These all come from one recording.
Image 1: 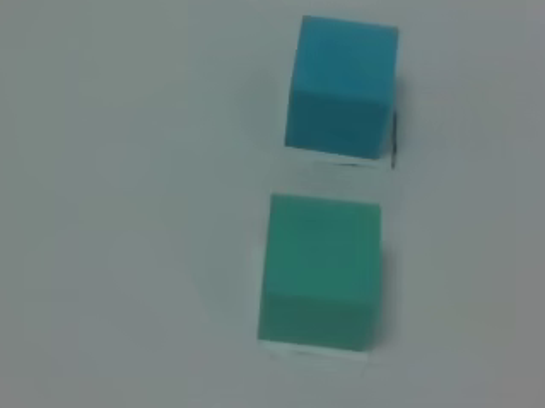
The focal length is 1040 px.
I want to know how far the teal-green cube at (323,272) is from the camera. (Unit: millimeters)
365 mm, roughly.
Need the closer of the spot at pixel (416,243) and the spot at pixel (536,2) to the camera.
It looks like the spot at pixel (416,243) is nearer.
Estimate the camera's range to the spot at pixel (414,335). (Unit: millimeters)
It's about 396 mm away.
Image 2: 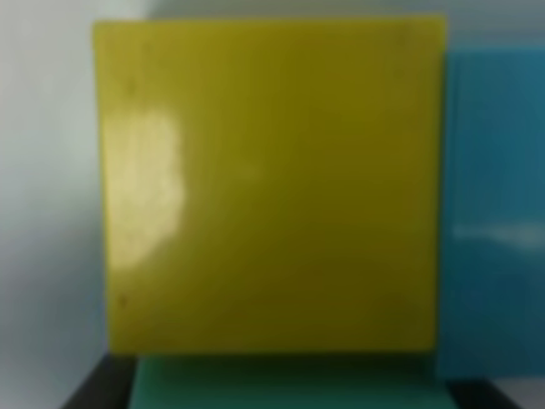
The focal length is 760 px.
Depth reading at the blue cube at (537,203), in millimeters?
Looks like 90 mm.
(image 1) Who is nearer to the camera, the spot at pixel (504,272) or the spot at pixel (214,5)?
Closer: the spot at pixel (504,272)
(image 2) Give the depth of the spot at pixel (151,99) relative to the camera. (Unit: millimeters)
87 mm or so.
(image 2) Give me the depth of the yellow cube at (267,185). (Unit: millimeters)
It's roughly 90 mm from the lens.
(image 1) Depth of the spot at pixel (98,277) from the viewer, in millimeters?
The spot at pixel (98,277) sits about 400 mm away.
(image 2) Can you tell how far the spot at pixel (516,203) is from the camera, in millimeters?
Close to 90 mm.
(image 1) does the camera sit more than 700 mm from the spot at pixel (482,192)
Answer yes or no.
no
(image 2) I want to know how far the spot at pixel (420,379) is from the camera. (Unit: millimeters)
About 105 mm from the camera.
